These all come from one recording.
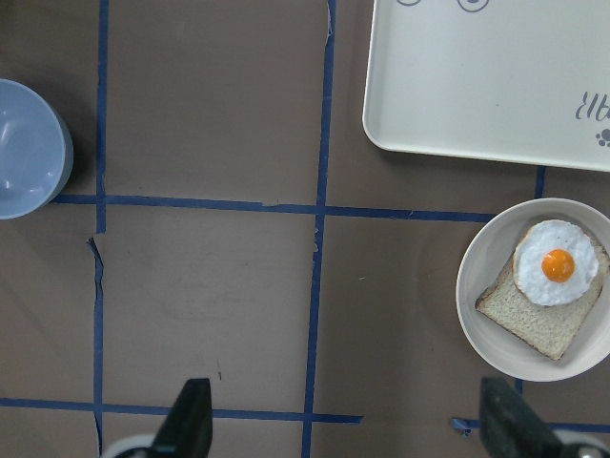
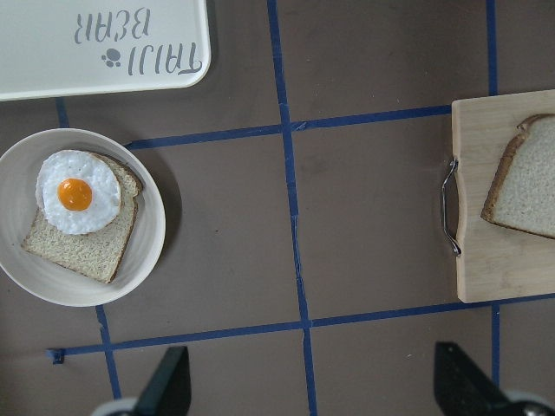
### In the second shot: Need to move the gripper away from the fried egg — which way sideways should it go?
Right

